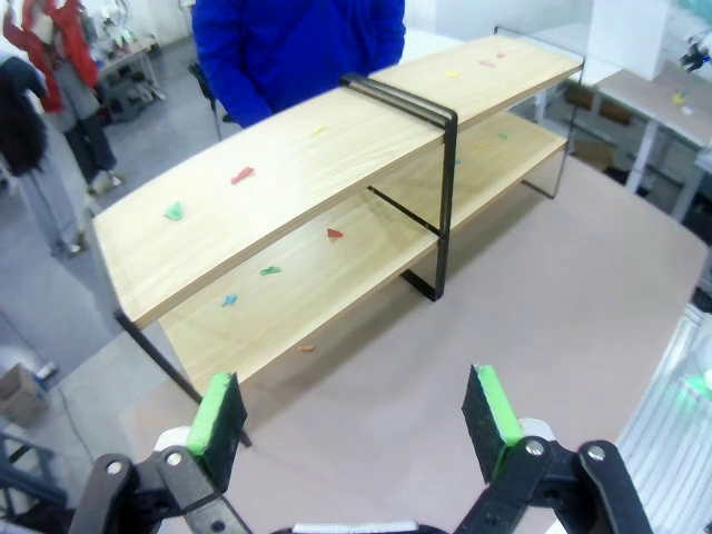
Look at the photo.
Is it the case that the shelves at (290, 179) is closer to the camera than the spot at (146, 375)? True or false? True.
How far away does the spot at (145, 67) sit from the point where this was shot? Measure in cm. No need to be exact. 329 centimetres.
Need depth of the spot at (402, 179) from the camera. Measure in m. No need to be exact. 0.68 metres.
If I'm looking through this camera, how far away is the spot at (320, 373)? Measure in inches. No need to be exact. 25 inches.
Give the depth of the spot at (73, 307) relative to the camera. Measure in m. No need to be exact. 1.88 metres.
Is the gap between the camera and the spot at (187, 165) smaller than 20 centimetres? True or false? False.
